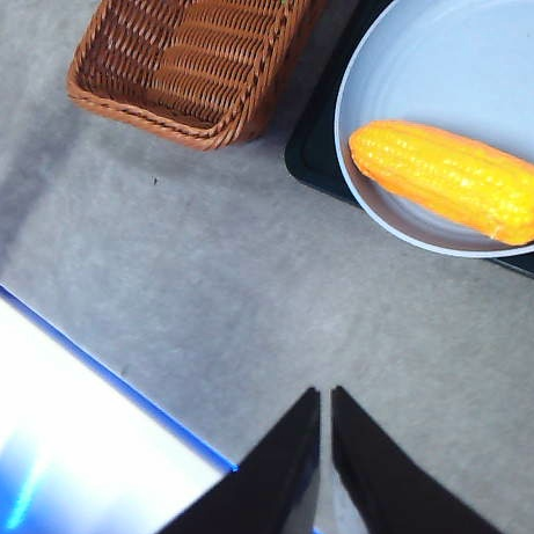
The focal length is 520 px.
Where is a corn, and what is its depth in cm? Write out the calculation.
Pixel: (455, 178)
Opposite edges: (439, 215), (471, 139)
Apparent size = √((471 − 439)² + (215 − 139)²) = 82 px
Actual size ≈ 4.5 cm
Depth = focal length × actual size / apparent size = 520 × 4.5 / 82 = 28.5 cm
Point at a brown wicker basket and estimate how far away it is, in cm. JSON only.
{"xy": [192, 59], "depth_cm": 44.7}
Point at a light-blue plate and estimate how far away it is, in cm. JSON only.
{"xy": [499, 59], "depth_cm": 33.5}
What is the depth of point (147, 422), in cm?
38.9
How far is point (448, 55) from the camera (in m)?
0.350
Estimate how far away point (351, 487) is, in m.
0.087
